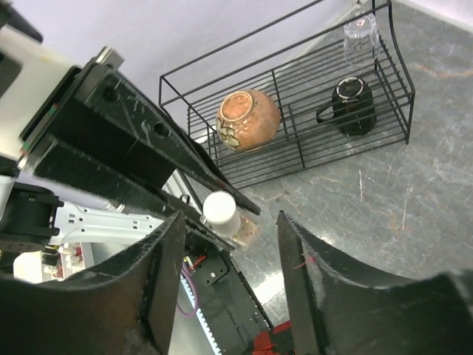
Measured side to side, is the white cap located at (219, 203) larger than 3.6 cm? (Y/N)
N
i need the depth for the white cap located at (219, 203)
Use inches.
5.5 in
